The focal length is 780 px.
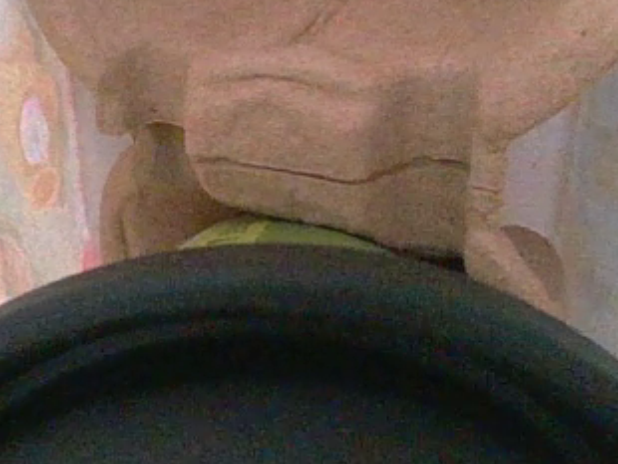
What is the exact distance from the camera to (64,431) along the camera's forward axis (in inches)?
2.35

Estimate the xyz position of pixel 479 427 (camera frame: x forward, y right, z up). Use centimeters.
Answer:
(6.5, 1.4, -1.6)

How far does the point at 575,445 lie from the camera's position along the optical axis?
67 mm

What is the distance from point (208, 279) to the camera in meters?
0.062

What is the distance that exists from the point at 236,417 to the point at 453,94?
0.209 ft

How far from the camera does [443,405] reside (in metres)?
0.065

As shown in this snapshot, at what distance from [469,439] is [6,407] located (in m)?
0.038

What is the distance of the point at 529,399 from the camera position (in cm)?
6.5

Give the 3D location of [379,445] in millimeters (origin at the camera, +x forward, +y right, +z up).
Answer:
(58, 5, -16)

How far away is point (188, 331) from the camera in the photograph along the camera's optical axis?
0.062 meters

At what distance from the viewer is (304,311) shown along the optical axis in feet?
0.205

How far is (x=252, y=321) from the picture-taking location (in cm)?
6.3

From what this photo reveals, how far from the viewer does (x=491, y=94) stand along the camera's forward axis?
0.345 feet

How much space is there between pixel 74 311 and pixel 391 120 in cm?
6.0

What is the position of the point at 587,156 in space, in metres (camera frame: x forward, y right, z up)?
(0.176, 0.061, 0.017)
